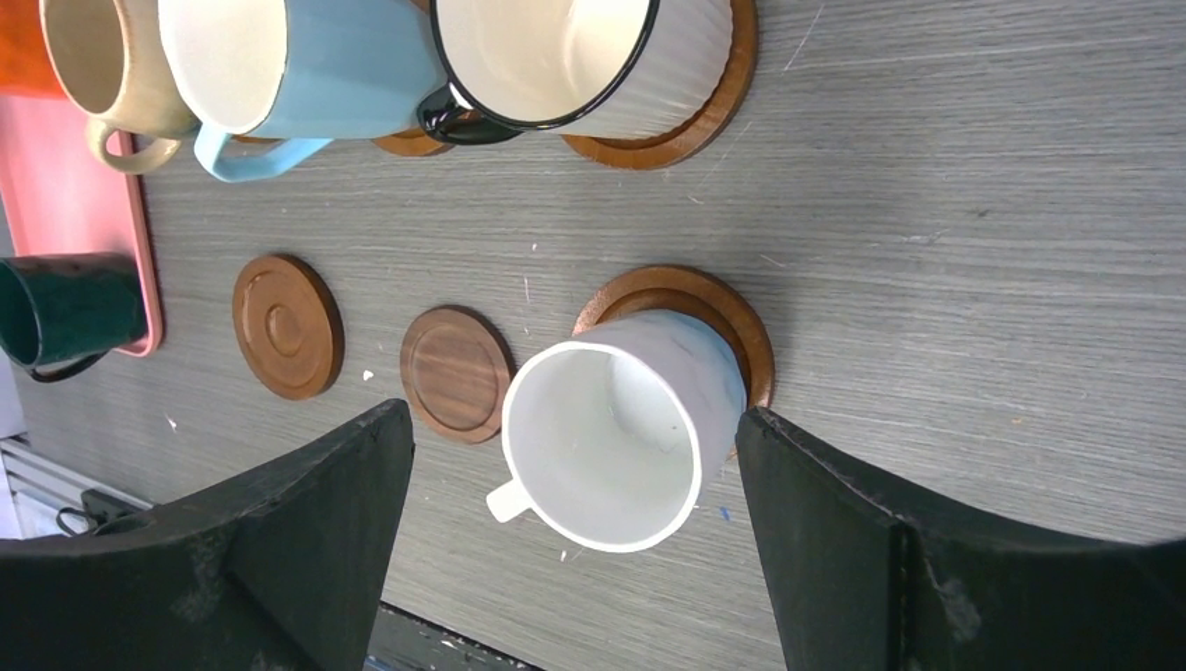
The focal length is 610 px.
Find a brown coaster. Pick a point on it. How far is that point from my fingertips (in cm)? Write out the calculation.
Where the fingertips would meet: at (573, 416), depth ≈ 14.9 cm
Brown coaster: at (286, 311), depth ≈ 44.3 cm
Forward = object depth - fingertip depth = 44.3 - 14.9 = 29.4 cm
Right of the fingertips ≈ -21.7 cm
Down from the fingertips ≈ -4.2 cm
Distance = √(forward² + right² + down²) = √(29.4² + (-21.7)² + (-4.2)²) = 36.8 cm
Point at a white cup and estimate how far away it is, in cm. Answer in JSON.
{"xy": [624, 406], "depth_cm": 32.4}
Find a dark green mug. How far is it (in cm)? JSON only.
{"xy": [72, 301], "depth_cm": 47.4}
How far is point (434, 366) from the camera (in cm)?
39.0
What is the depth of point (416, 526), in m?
0.44
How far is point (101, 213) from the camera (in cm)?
53.6
